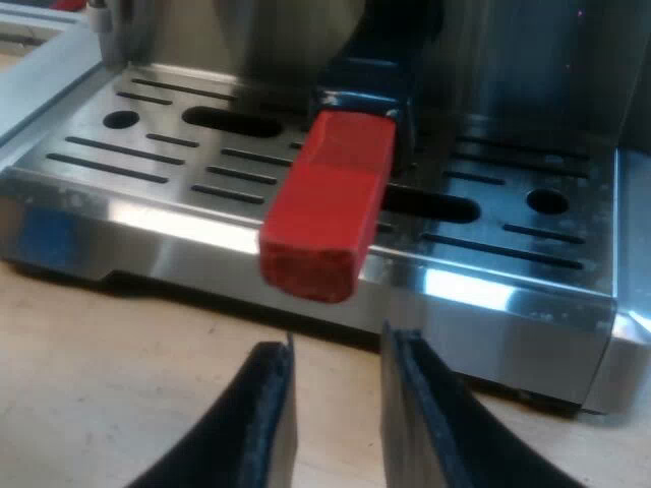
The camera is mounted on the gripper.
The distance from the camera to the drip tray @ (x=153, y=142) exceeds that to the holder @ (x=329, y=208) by 19 centimetres.
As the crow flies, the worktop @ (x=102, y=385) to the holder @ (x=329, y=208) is 19 centimetres.
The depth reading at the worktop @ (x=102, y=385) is 28 centimetres.
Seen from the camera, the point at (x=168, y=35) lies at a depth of 36 centimetres.
